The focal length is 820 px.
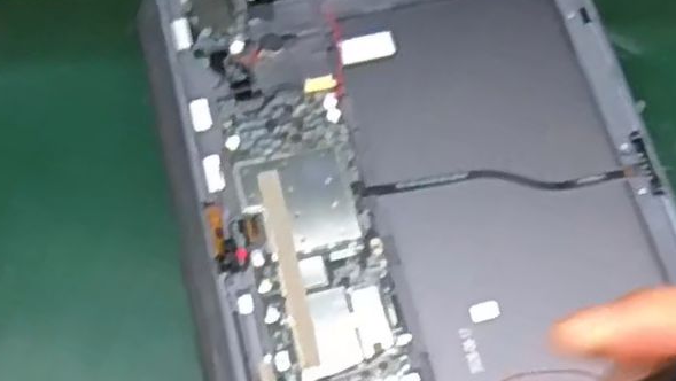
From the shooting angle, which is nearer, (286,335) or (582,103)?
(286,335)

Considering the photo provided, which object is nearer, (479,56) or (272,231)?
(272,231)

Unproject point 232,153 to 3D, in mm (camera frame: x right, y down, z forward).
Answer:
(-38, -13, 310)

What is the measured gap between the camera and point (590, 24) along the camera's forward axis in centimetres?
32.6

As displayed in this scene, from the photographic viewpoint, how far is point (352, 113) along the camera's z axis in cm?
31.6

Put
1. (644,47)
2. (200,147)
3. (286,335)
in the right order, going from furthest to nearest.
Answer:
1. (644,47)
2. (200,147)
3. (286,335)

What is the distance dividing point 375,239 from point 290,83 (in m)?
0.072

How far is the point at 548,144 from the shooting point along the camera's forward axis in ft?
1.019

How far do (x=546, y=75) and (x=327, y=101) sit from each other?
8.7 cm

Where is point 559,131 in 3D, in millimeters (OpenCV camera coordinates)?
(86, -23, 312)

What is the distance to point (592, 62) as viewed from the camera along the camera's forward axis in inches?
12.57

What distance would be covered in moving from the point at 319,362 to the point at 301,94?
0.104 m

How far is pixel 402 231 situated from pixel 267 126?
6.5 cm

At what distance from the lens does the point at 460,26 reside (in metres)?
0.333

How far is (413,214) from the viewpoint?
0.299m

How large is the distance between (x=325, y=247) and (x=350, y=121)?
0.172ft

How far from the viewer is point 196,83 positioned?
12.71 inches

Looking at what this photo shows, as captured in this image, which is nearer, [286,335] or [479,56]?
[286,335]

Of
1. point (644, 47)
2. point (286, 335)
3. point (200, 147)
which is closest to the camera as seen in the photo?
point (286, 335)

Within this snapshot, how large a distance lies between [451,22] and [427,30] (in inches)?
0.42

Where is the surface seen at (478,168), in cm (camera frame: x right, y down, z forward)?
(5.4, -0.8, 30.9)

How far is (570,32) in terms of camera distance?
32.6 centimetres

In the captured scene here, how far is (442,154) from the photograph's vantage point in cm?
31.0
